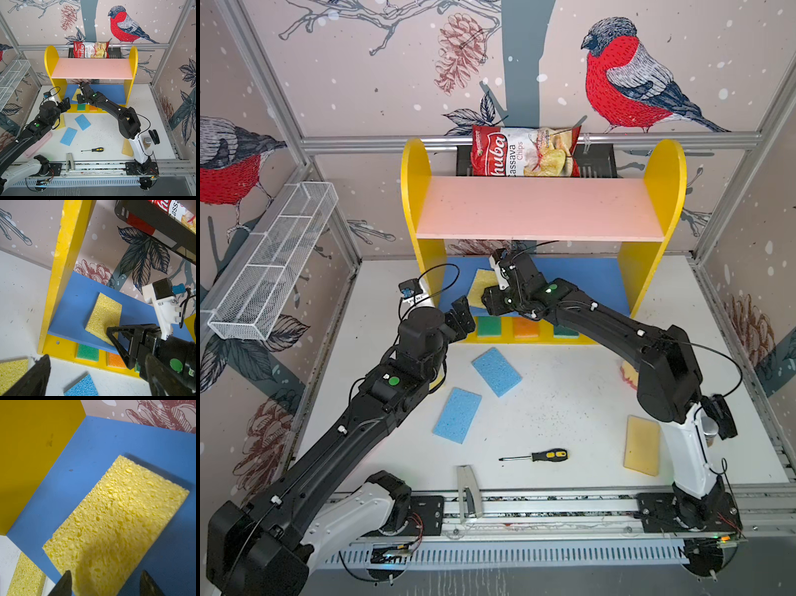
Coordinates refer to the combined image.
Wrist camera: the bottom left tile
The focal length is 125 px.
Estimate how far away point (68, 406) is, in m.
0.167
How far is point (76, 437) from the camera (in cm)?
18.8
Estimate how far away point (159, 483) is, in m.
0.113
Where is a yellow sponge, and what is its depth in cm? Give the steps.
Pixel: (117, 519)
Endpoints: (76, 508), (143, 556)
Apparent size = √((143 - 76)² + (556 - 508)²) = 82 px
Physical size ≈ 7.5 cm
Depth = focal length · physical size / apparent size = 125 · 7.5 / 82 = 11.4 cm
